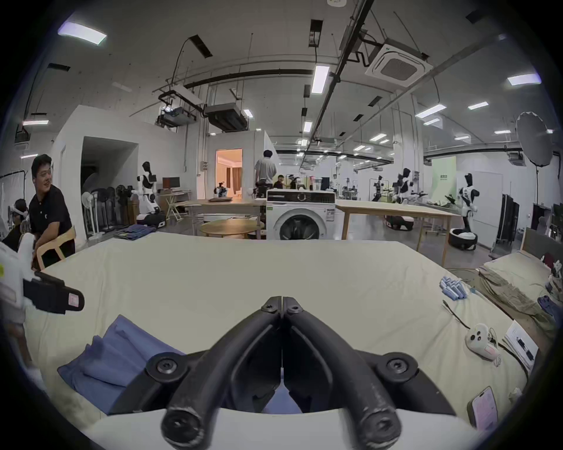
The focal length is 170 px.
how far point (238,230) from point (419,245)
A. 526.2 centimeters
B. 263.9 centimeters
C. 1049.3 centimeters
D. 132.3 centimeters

B

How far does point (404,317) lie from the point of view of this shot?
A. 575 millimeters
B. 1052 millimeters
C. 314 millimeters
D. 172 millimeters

C

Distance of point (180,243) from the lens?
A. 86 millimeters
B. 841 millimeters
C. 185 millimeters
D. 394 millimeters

B

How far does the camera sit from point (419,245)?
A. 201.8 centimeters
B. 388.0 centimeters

A

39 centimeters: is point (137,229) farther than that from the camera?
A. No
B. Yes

B

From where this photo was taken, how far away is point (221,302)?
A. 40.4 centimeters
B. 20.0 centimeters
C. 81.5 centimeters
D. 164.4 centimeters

A

